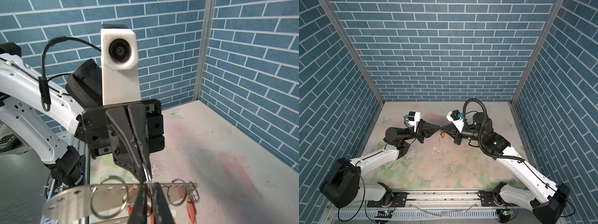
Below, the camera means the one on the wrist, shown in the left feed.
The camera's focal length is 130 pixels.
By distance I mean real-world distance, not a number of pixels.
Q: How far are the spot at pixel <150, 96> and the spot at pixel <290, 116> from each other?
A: 603 millimetres
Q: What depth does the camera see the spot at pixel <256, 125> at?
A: 566 millimetres
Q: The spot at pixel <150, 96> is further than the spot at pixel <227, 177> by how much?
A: 340 millimetres
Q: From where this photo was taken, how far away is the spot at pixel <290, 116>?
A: 448 millimetres
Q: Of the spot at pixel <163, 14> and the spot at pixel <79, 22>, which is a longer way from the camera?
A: The spot at pixel <163, 14>
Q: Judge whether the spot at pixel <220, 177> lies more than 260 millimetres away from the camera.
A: Yes
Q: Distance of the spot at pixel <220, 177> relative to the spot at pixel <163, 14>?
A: 683 millimetres
